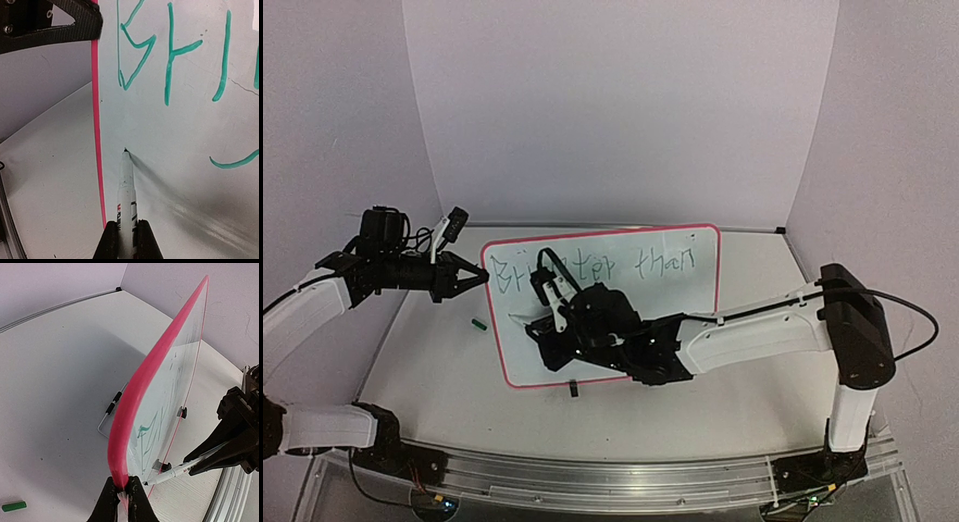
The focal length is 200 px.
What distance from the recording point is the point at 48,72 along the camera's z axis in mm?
446

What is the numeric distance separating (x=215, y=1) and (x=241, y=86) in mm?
33

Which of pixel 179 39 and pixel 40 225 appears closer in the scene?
pixel 179 39

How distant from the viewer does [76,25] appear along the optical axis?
4.03 inches

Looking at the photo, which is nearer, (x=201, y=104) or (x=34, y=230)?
(x=201, y=104)

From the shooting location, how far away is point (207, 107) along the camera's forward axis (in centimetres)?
7.9

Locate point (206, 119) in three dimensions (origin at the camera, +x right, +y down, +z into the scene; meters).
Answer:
(0.032, -0.004, 0.082)

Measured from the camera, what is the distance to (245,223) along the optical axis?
81mm

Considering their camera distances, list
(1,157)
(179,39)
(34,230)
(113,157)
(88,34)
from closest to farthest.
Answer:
1. (179,39)
2. (88,34)
3. (113,157)
4. (34,230)
5. (1,157)

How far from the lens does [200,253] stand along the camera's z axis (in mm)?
114

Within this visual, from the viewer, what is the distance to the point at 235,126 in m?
0.073

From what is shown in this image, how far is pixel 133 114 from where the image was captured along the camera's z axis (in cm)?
11.4

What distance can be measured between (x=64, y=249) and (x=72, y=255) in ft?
0.050

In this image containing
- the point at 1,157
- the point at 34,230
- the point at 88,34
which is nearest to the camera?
the point at 88,34

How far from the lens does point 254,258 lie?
0.081 metres

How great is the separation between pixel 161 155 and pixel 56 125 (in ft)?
1.211

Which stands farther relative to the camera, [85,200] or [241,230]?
[85,200]

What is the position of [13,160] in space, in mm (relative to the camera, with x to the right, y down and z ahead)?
(-254, 69, 392)

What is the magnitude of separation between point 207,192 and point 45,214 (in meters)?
0.288

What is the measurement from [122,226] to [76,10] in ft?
0.375

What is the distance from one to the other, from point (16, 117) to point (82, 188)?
0.280 metres

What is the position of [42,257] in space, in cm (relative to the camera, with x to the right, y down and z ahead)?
(-13.1, 19.4, 24.6)

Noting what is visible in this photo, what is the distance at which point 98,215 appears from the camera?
280 mm
